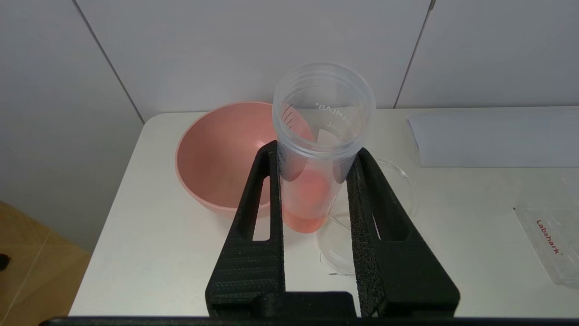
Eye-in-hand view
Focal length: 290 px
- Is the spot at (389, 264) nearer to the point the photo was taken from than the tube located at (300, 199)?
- yep
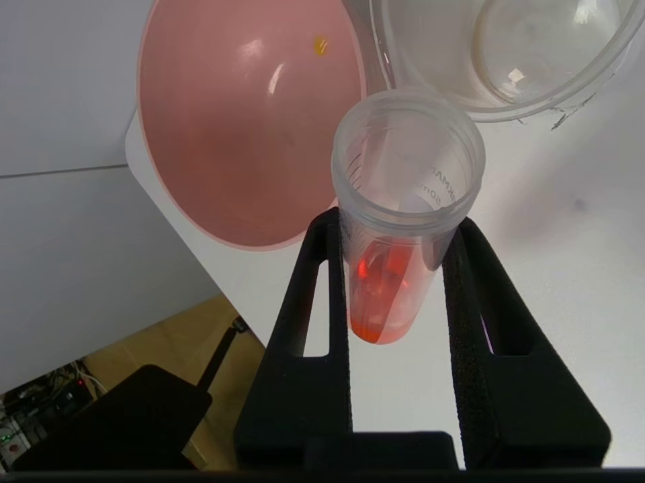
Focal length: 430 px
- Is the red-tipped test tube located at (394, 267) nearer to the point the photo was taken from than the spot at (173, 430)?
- yep
